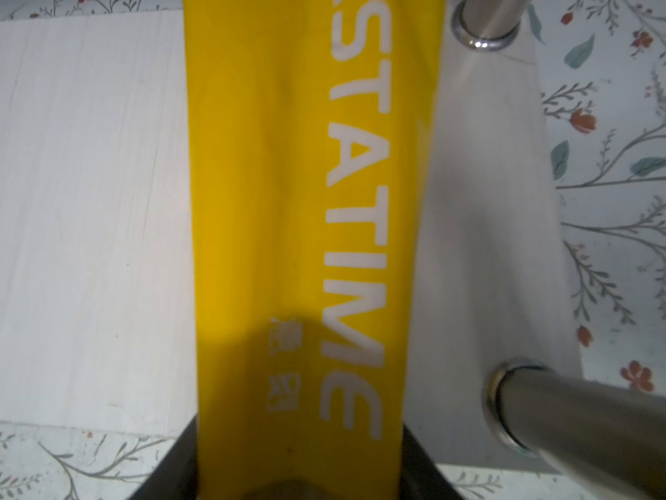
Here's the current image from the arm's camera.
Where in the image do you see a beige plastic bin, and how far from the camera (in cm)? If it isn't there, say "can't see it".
can't see it
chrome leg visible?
yes
